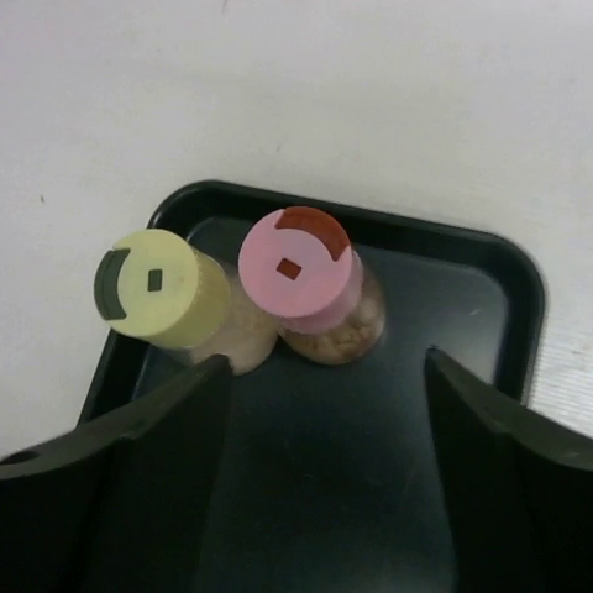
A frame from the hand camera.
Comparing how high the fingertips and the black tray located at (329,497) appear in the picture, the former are higher.
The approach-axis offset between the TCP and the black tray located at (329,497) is 0.4 inches.
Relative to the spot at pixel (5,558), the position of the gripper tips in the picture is higher.
